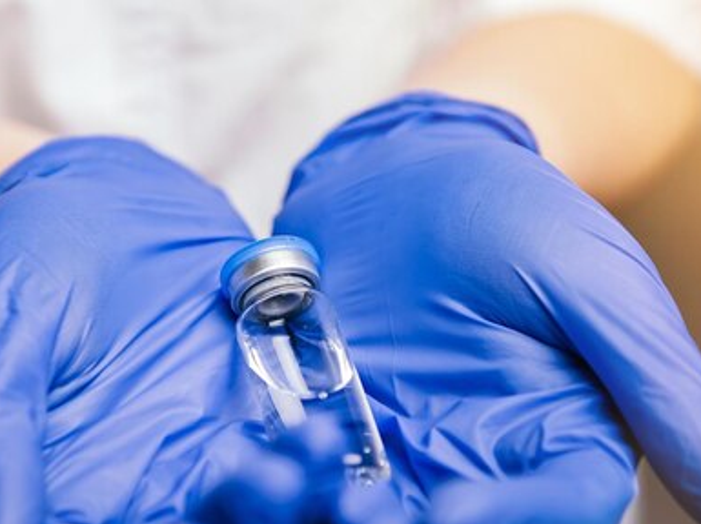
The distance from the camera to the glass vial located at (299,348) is 38.9cm.
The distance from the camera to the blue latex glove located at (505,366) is 35.7cm.
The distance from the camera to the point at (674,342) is 34.2cm.
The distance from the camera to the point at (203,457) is 34.7cm.
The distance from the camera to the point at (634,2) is 48.2cm.
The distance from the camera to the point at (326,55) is 47.6cm.
